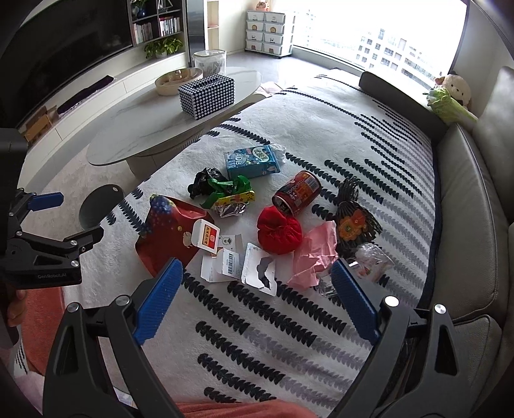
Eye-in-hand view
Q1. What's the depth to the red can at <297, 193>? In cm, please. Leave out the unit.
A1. 36.8

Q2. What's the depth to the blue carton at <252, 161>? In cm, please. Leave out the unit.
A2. 42.7

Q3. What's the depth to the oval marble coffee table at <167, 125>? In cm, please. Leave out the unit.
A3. 61.9

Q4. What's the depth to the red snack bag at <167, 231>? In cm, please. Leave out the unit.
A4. 31.9

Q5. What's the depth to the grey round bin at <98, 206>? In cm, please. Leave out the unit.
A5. 62.6

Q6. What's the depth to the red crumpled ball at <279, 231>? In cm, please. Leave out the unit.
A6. 34.7

